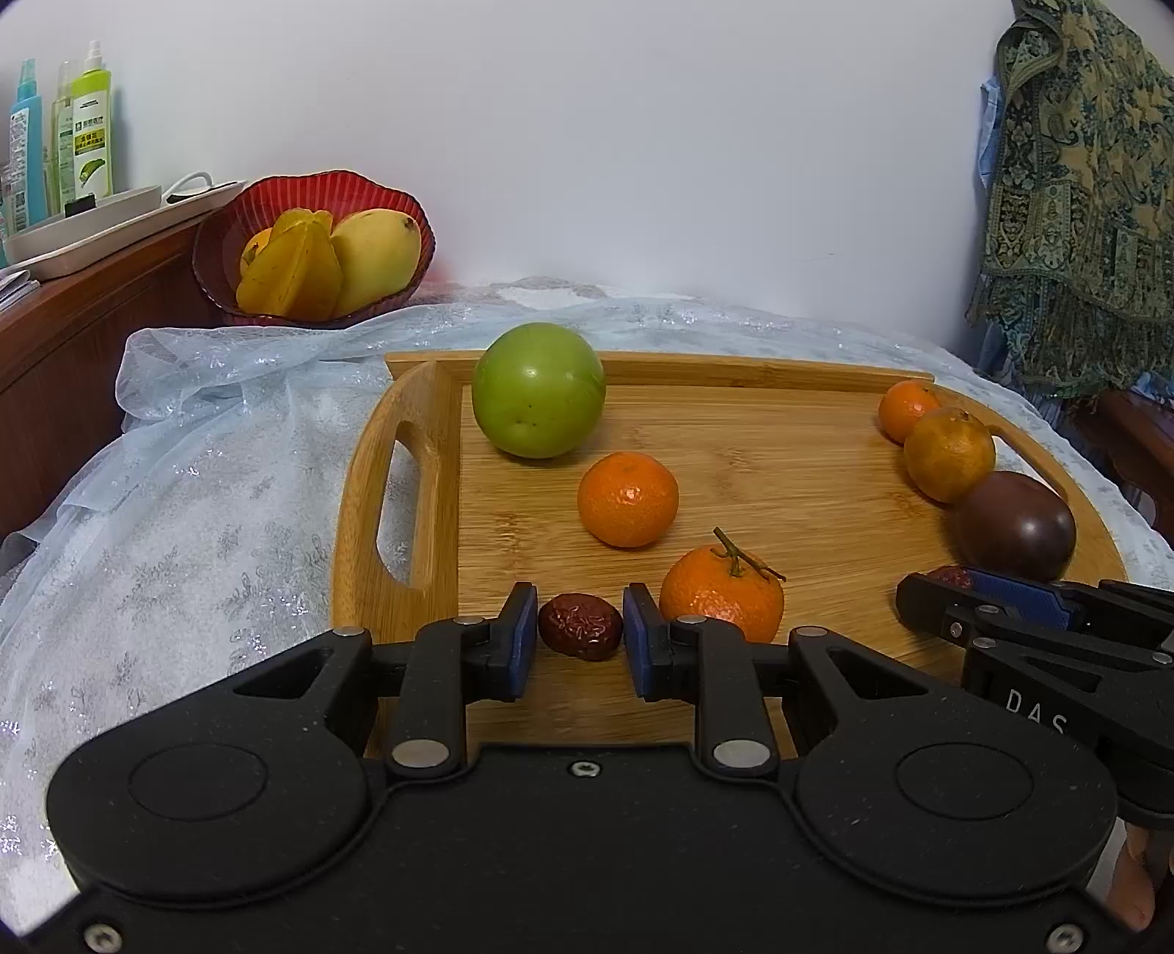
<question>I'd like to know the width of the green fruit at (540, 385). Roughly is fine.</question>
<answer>It's about 56 mm across.</answer>
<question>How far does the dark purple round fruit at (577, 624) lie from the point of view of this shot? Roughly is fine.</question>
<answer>I'd estimate 157 mm.</answer>
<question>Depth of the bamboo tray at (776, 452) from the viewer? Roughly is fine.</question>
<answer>About 273 mm.</answer>
